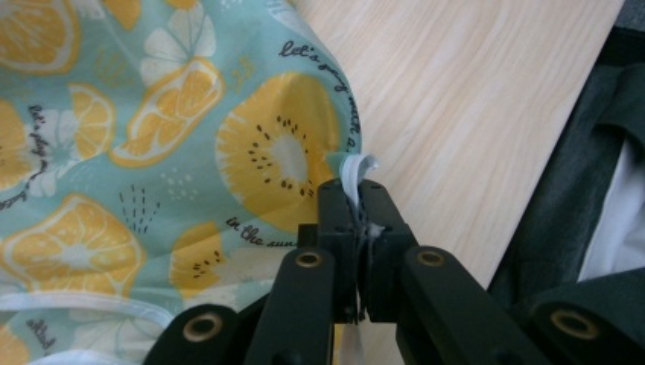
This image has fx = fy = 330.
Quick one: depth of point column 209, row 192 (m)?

0.134 meters

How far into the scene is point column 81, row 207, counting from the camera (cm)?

12.9 centimeters

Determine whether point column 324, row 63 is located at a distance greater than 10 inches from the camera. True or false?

false

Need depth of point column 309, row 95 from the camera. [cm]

11.4 centimeters

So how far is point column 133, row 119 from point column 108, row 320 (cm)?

8.7 centimeters

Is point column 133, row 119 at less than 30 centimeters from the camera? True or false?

true

